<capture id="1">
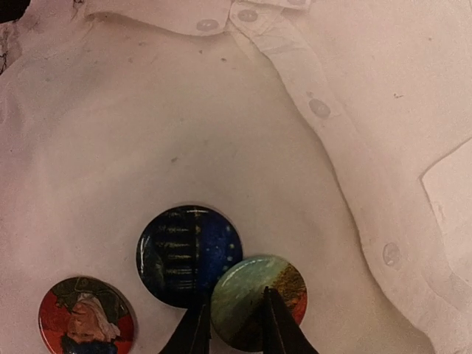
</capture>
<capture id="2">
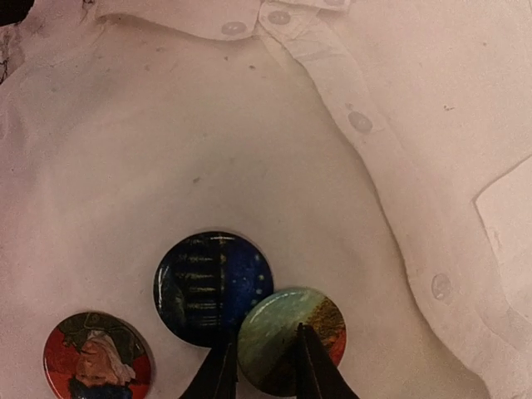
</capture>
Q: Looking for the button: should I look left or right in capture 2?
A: Left
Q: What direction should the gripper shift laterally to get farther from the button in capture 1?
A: Right
